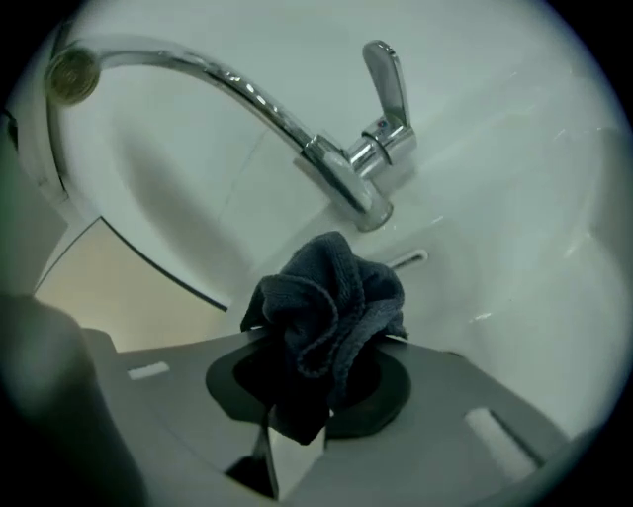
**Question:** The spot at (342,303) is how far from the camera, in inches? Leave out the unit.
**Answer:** 3.1

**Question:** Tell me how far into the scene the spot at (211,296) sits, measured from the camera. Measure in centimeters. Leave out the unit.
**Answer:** 61.6

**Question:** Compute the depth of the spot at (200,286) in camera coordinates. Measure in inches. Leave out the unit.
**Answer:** 23.0

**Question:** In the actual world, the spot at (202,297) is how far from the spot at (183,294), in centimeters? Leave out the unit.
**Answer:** 9.5

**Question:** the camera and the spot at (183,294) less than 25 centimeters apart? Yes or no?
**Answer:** no

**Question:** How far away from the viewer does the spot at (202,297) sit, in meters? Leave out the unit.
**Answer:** 0.614

